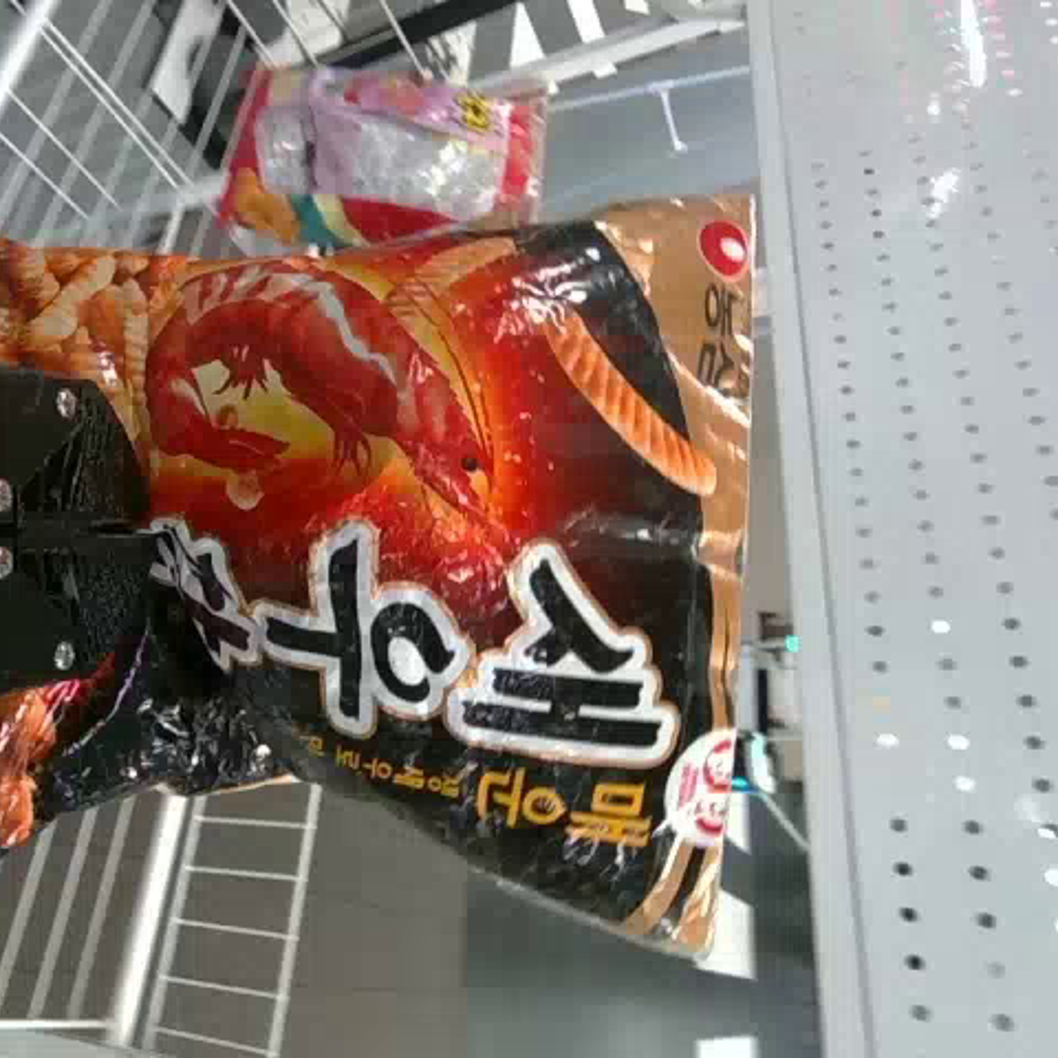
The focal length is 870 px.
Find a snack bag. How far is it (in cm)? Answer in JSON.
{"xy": [351, 159], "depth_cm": 58.2}
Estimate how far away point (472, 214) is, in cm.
58.2
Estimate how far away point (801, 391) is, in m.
0.437
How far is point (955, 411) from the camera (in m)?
0.399
